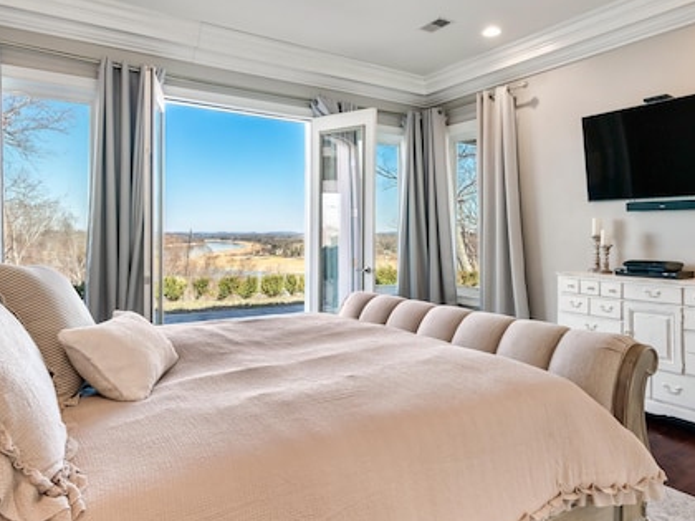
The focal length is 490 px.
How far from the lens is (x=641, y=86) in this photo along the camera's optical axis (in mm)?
3442

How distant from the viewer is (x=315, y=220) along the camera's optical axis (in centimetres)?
443

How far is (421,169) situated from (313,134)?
1.20 m

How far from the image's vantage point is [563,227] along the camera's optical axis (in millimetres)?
4015

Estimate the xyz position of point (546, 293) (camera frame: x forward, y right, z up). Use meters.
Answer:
(4.17, 1.72, -0.27)

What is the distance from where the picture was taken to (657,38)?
10.9 ft

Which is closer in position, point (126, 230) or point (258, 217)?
point (126, 230)

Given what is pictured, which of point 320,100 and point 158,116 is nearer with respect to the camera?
point 158,116

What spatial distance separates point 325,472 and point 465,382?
574 mm

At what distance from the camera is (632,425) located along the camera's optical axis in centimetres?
170

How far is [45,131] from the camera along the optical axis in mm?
3586

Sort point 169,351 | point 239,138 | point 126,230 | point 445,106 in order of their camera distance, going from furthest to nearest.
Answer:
point 239,138 → point 445,106 → point 126,230 → point 169,351

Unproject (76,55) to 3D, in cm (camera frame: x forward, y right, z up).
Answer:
(339, -192, 146)

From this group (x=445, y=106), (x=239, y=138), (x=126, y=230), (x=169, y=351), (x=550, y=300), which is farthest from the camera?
(x=239, y=138)

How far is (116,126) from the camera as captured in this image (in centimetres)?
346

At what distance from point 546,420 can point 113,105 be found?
11.2ft

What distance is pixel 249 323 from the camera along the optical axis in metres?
2.40

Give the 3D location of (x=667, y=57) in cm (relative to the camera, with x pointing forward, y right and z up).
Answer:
(329, 226, 144)

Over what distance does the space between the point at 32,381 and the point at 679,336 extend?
3.35 m

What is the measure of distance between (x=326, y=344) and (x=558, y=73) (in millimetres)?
3295

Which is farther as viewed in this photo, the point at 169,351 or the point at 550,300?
the point at 550,300

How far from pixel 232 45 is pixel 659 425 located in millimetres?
4122

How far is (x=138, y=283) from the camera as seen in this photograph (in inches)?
138
